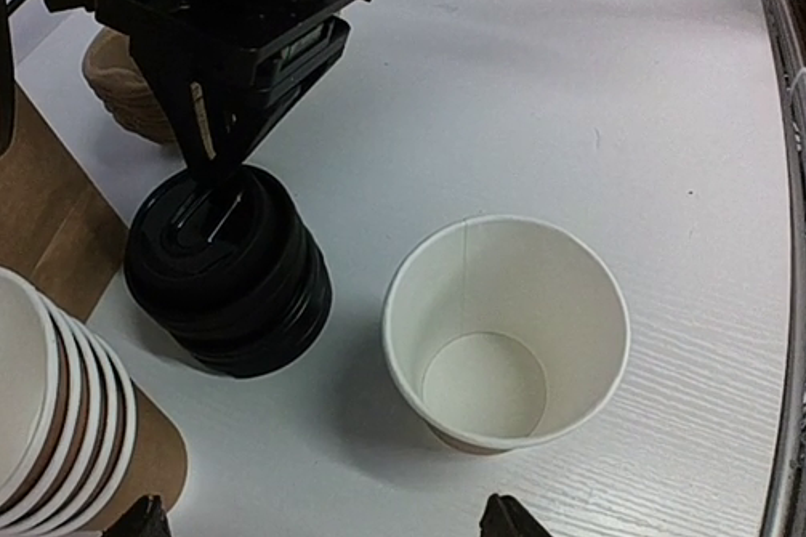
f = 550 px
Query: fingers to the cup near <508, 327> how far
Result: It's 7.5in.
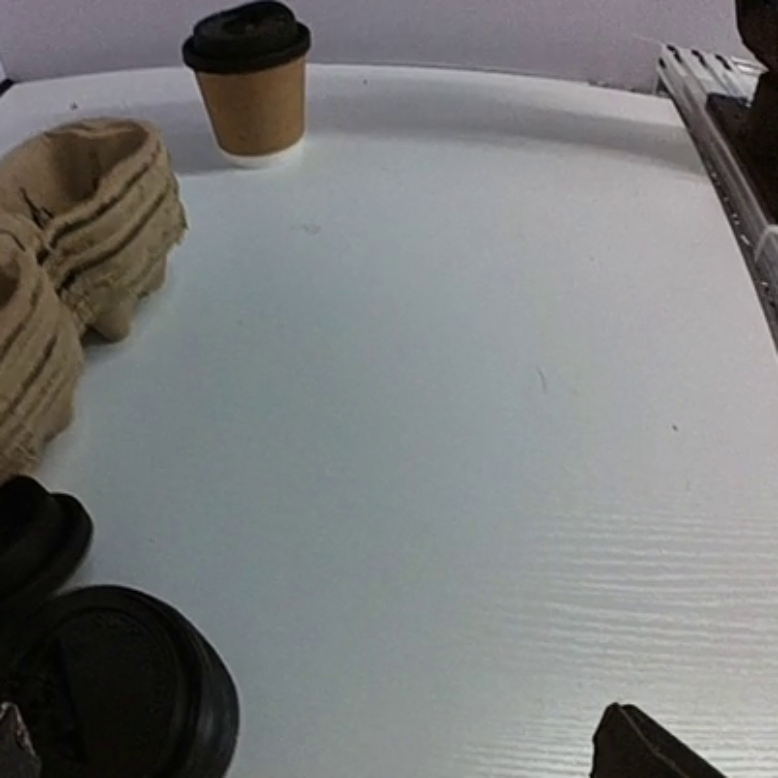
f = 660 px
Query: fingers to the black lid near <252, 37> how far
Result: It's 16.3in.
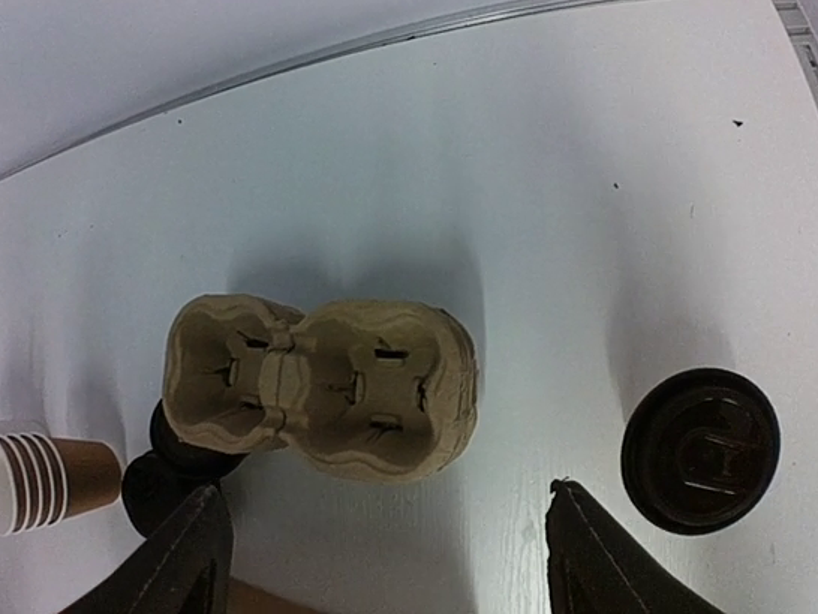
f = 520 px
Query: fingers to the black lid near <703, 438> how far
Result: It's 7.8in.
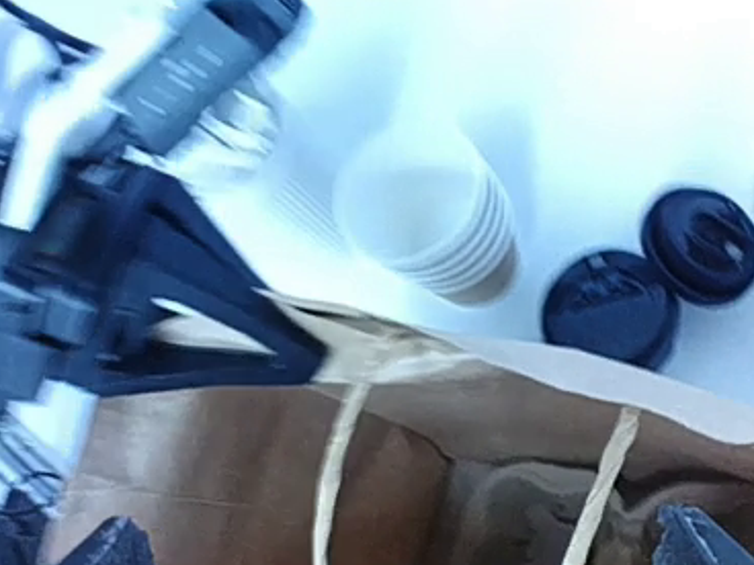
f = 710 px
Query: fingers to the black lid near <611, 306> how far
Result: It's 14.3in.
